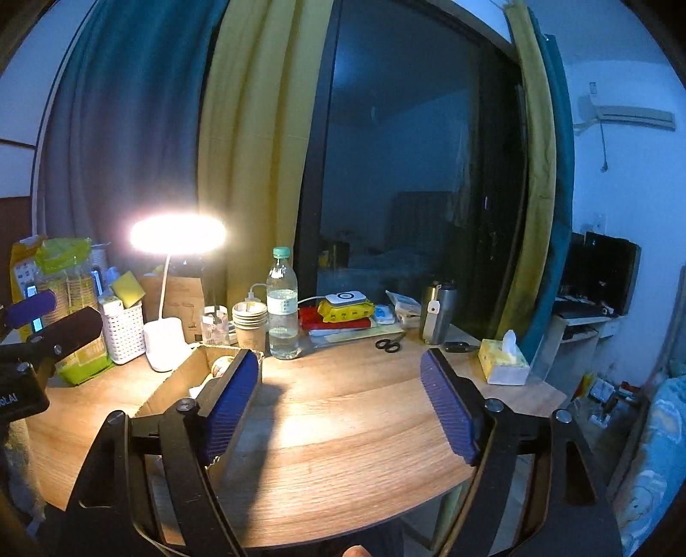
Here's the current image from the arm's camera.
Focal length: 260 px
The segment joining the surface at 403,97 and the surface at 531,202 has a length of 0.701 m.
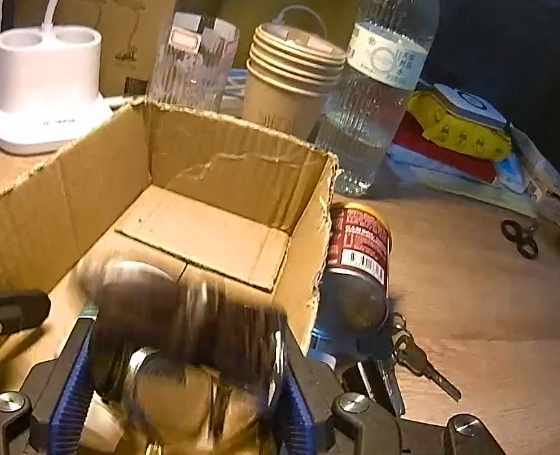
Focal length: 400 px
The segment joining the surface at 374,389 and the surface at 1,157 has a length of 0.292 m.
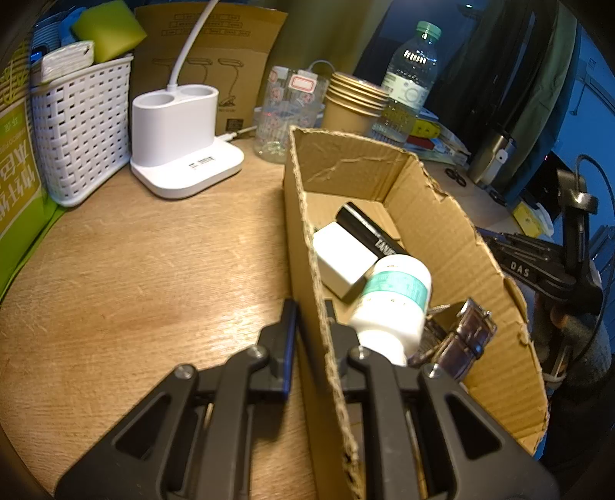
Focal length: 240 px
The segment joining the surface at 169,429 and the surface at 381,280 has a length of 0.120 m.
